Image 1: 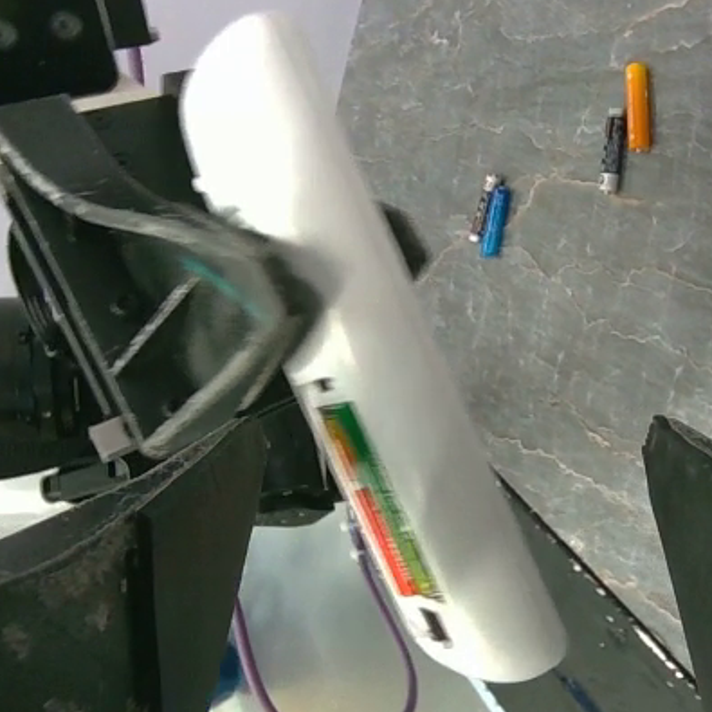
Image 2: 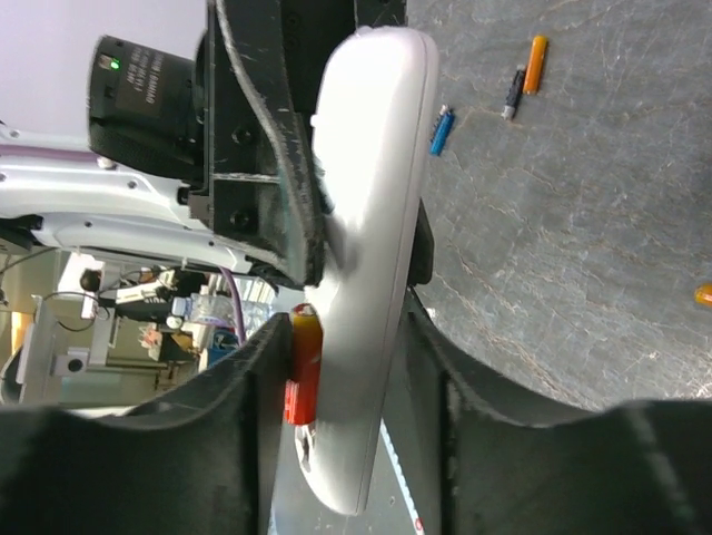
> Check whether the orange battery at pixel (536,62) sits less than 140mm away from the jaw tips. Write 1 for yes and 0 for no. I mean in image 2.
0
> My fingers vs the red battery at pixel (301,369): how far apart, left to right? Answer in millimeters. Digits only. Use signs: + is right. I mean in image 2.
-13
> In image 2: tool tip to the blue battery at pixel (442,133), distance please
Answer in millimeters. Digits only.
336
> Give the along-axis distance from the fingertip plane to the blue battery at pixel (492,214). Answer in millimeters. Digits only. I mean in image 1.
257
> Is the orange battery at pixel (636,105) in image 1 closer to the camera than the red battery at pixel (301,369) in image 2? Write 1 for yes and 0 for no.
0
